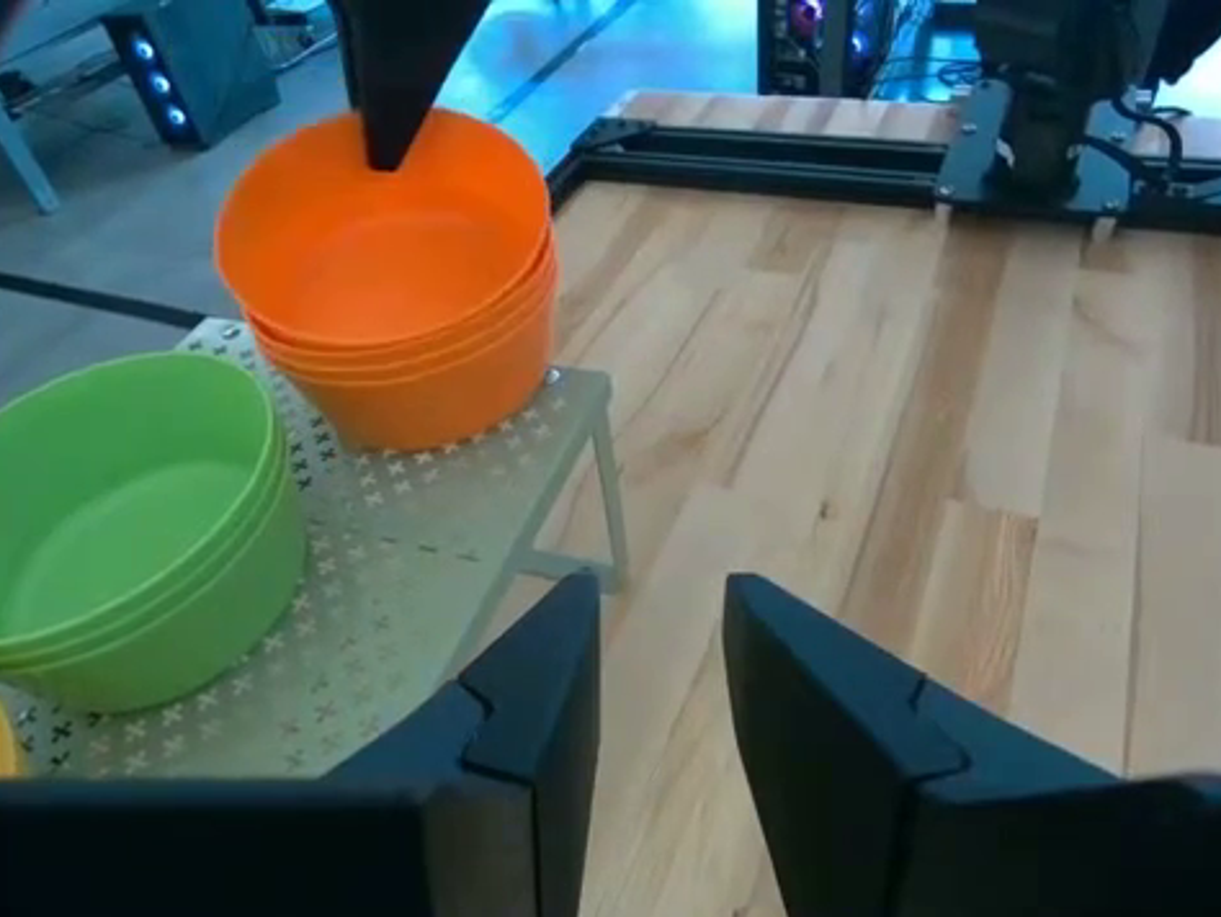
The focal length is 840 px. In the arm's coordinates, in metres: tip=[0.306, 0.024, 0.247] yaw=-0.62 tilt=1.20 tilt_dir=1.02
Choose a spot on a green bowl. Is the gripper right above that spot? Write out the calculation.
Green bowl: pixel (88, 490)
Spot straight below the gripper: below the image
Offset right in the image ~ -0.209 m
Offset up in the image ~ 0.150 m
Image right, in the arm's axes = (cos(yaw), sin(yaw)) = (cos(-0.62), sin(-0.62)) = (0.814, -0.581)
Image up, in the arm's axes = (-sin(yaw), cos(yaw)) = (0.581, 0.814)
Move = offset right * image right + offset up * image up = -0.209 * (0.814, -0.581) + 0.150 * (0.581, 0.814) = (-0.083, 0.244) m
New position = tip + move = (0.306, 0.024) + (-0.083, 0.244) = (0.223, 0.268) m
Length of the move = sqrt((-0.083)**2 + 0.244**2) = 0.258 m
Lined up (within 0.02 m)? 0.258 >= 0.02, so no
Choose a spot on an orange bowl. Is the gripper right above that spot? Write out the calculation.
Orange bowl: pixel (369, 253)
Spot straight below the gripper: below the image
Offset right in the image ~ -0.112 m
Offset up in the image ~ 0.243 m
Image right, in the arm's axes = (cos(yaw), sin(yaw)) = (cos(-0.62), sin(-0.62)) = (0.814, -0.581)
Image up, in the arm's axes = (-sin(yaw), cos(yaw)) = (0.581, 0.814)
Move = offset right * image right + offset up * image up = -0.112 * (0.814, -0.581) + 0.243 * (0.581, 0.814) = (0.050, 0.263) m
New position = tip + move = (0.306, 0.024) + (0.050, 0.263) = (0.356, 0.287) m
Length of the move = sqrt(0.050**2 + 0.263**2) = 0.268 m
Lined up (within 0.02 m)? 0.268 >= 0.02, so no
